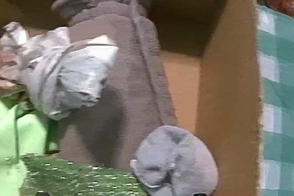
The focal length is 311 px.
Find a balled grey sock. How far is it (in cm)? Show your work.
Pixel: (174, 165)
Edges: (146, 190), (205, 145)
Size in the image = sqrt((205 - 146)^2 + (190 - 145)^2) = 74 px
Actual size ≈ 5.4 cm
Depth = focal length * actual size / size in the image = 311 * 5.4 / 74 = 22.7 cm
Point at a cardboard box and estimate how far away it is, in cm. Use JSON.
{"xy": [233, 102], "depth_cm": 22.0}
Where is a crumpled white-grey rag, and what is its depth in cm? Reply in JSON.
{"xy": [60, 72], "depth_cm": 19.8}
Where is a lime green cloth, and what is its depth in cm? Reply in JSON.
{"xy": [0, 153], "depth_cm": 24.7}
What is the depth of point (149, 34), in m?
0.262
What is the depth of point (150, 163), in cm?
21.6
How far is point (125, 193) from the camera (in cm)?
23.1
